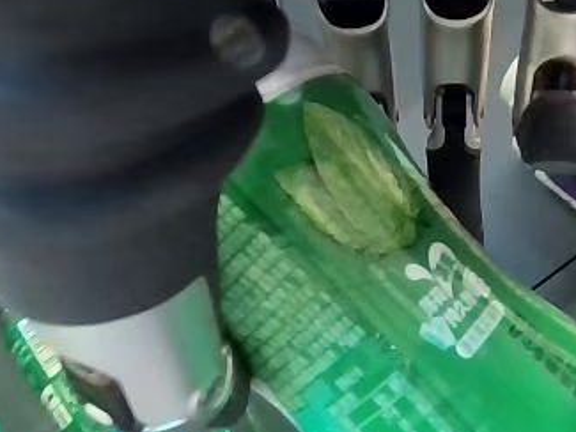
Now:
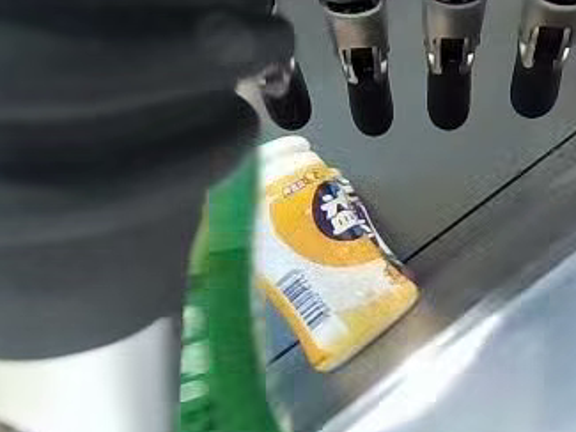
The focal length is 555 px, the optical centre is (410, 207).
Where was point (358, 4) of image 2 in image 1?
on the gripper
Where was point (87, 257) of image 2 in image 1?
on the gripper
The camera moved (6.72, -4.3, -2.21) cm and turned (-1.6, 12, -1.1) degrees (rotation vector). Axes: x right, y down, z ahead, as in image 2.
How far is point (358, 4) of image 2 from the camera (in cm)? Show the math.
In image 1: it moves with the camera, so can't triangulate
Depth ≈ 13.5 cm
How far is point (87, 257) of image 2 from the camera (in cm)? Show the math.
In image 1: it moves with the camera, so can't triangulate
Depth ≈ 6.0 cm
